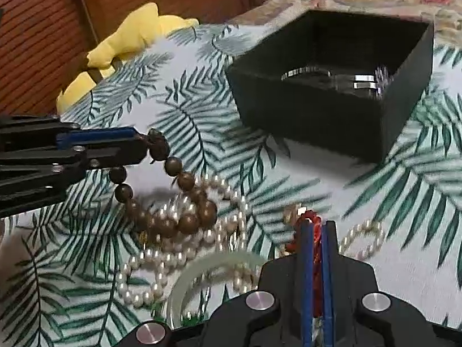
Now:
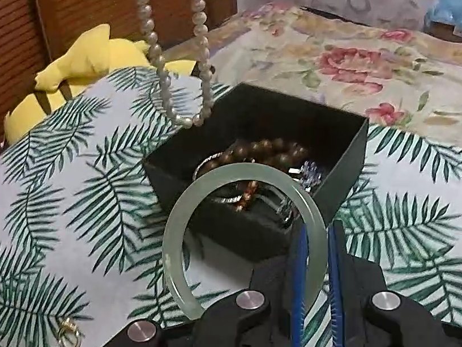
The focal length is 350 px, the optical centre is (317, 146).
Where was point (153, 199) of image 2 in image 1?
[232, 117]
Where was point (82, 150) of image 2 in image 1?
[150, 93]
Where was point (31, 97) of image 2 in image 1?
[84, 74]
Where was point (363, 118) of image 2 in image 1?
[426, 25]
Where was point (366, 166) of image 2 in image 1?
[433, 74]
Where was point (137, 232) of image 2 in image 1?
[218, 145]
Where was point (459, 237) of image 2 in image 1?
out of view
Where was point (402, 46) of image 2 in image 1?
[442, 9]
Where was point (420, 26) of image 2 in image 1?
out of view
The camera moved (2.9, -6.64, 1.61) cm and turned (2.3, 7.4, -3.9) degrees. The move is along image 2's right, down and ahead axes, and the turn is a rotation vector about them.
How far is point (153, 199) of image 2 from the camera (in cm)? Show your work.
Same point in image 1: (232, 117)
Lens distortion: too large to triangulate
Estimated depth ≈ 27.9 cm
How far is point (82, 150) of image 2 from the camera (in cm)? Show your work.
Same point in image 1: (150, 93)
Lens distortion: too large to triangulate
Estimated depth ≈ 32.6 cm
